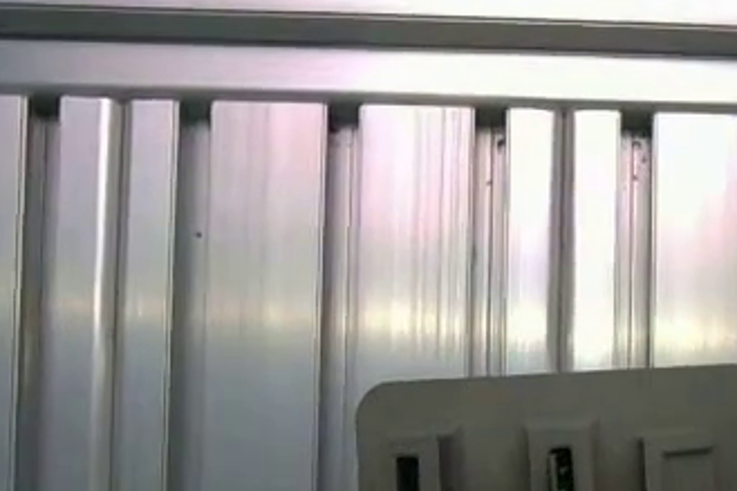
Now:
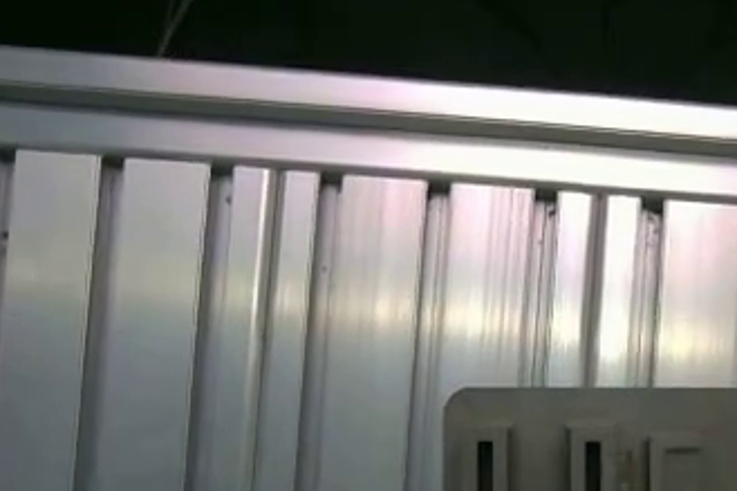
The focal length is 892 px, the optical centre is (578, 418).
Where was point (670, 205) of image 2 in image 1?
[662, 120]
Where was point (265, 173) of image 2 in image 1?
[103, 105]
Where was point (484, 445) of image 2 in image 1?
[407, 461]
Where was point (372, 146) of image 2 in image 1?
[251, 62]
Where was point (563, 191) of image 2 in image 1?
[513, 109]
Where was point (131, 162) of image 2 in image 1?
out of view
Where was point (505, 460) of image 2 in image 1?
[438, 482]
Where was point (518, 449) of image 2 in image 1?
[460, 465]
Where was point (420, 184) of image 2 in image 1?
[317, 110]
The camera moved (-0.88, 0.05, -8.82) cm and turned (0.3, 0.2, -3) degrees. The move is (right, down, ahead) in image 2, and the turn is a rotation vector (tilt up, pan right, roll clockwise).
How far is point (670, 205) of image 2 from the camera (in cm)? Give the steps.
Same point in image 1: (662, 120)
Lens distortion: small
Without the rotation = (662, 120) rotated by (-0.3, -0.2, 3) degrees = (674, 130)
Parallax in y = 130 - 205 = -75 px
Pixels from centre = 130 - 418 = -288 px
Depth = (focal length * move down - pixels from centre * move ahead) / parallax = (892 * 0.05 - (-288) * (-8.82)) / (-75) = (44.6 - 2540.16) / (-75) = -2495.56 / (-75) = 33.3 cm
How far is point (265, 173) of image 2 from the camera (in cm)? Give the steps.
Same point in image 1: (103, 105)
Lens distortion: small
Without the rotation = (103, 105) rotated by (-0.3, -0.2, 3) degrees = (117, 85)
Parallax in x = 117 - 265 = -148 px
Pixels from centre = 117 - 578 = -461 px
Depth = (focal length * move right - pixels from centre * move ahead) / parallax = (892 * (-0.88) - (-461) * (-8.82)) / (-148) = (-784.96 - 4066.02) / (-148) = -4850.98 / (-148) = 32.8 cm
